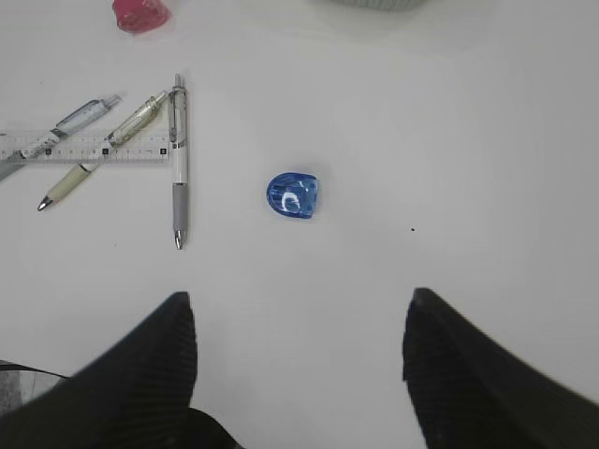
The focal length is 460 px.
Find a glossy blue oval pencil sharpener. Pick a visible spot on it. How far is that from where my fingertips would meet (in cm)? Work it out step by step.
Where the fingertips would meet: at (297, 302), depth: about 12.1 cm
Glossy blue oval pencil sharpener: at (292, 194), depth: about 37.1 cm
Forward = object depth - fingertip depth = 37.1 - 12.1 = 25.0 cm
Right of the fingertips: about -0.6 cm
Down from the fingertips: about -3.5 cm
Distance = sqrt(forward^2 + right^2 + down^2) = sqrt(25.0^2 + (-0.6)^2 + (-3.5)^2) = 25.3 cm
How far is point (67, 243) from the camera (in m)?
0.403
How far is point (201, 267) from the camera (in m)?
0.392
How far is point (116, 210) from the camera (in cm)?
40.1
